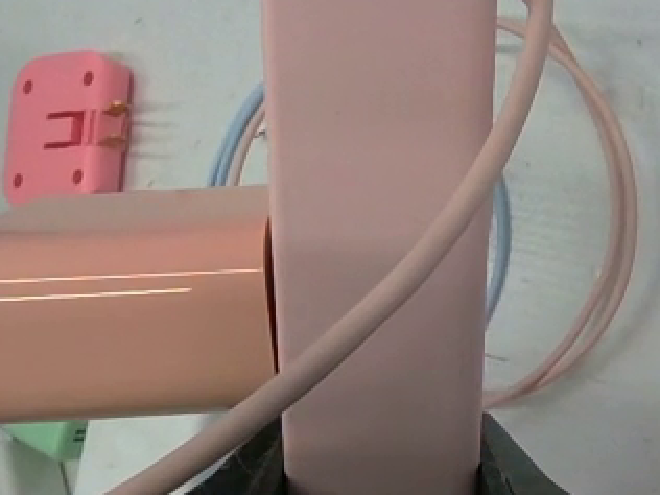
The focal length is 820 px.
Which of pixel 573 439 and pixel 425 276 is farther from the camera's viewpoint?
pixel 573 439

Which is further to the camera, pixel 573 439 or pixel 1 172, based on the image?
pixel 1 172

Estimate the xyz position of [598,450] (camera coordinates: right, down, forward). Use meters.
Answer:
(0.076, 0.057, 0.224)

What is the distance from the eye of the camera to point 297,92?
9.6cm

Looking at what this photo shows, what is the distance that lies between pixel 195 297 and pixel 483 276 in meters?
0.04

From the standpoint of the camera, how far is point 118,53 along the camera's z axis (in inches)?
14.07

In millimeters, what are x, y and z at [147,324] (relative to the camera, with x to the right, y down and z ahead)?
(-23, 10, 106)

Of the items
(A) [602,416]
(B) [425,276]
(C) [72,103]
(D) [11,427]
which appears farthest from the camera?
(C) [72,103]

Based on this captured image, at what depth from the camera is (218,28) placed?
1.080 ft

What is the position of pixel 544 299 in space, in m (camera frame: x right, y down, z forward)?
(0.064, 0.016, 0.241)

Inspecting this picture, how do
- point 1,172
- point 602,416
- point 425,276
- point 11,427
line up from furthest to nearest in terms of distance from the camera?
point 1,172, point 11,427, point 602,416, point 425,276

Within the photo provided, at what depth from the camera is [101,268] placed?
10.6 cm

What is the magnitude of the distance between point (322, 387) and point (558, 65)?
0.18 m

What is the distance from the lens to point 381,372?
104 millimetres

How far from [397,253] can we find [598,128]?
16.2 centimetres

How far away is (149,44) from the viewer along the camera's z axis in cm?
34.8

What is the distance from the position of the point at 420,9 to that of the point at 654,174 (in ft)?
0.52

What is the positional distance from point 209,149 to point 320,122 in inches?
9.05

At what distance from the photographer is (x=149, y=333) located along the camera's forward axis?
0.11m

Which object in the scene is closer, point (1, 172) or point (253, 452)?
point (253, 452)

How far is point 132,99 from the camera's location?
0.35m

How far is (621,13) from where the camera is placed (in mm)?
244

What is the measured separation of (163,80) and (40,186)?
6.6cm
